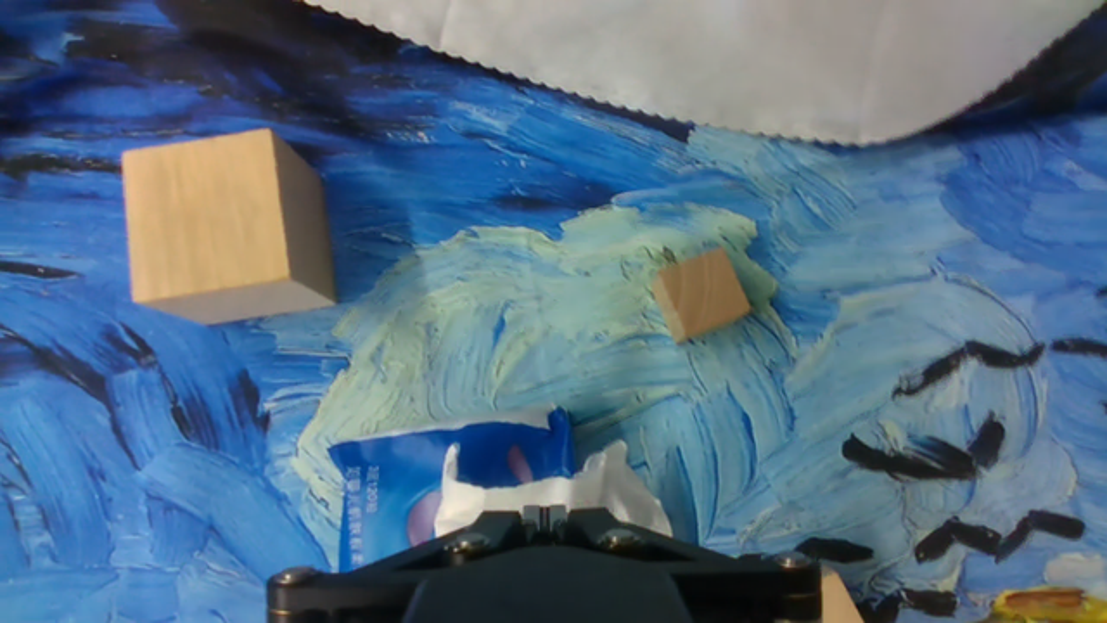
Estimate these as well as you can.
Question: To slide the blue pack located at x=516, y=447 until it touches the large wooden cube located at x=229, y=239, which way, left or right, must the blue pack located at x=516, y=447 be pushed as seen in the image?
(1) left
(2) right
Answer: 1

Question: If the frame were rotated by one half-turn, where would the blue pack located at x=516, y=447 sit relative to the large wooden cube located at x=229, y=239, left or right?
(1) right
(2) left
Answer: 2

